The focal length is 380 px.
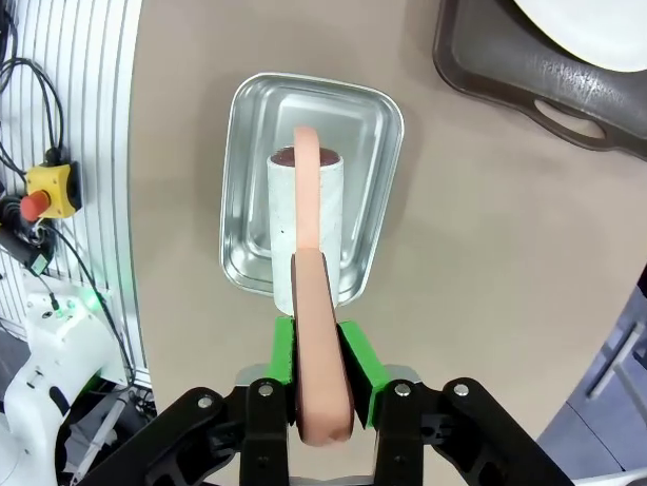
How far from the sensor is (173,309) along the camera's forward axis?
41.3cm

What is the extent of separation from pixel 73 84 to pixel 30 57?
117 millimetres

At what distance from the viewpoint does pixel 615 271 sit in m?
0.35

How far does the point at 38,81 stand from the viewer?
0.44m

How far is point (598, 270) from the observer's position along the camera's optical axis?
13.87 inches

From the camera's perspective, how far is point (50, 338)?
523 millimetres

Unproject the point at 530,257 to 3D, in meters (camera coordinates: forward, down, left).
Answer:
(0.353, 0.014, -0.213)

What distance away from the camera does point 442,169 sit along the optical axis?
0.33 meters

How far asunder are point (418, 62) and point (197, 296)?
323 mm

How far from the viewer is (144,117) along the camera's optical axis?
0.32 m

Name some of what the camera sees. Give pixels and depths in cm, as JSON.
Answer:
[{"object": "pan", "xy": [352, 129], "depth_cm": 31.7}, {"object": "tray", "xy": [494, 54], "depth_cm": 27.4}]

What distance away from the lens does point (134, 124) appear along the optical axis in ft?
1.07

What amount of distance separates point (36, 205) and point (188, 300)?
28.2cm

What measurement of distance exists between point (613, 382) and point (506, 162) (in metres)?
2.01

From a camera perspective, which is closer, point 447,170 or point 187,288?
point 447,170

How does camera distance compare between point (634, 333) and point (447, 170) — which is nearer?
point (447, 170)

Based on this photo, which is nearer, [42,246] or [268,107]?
[268,107]

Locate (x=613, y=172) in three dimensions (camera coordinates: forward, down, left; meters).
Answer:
(0.306, -0.074, -0.296)
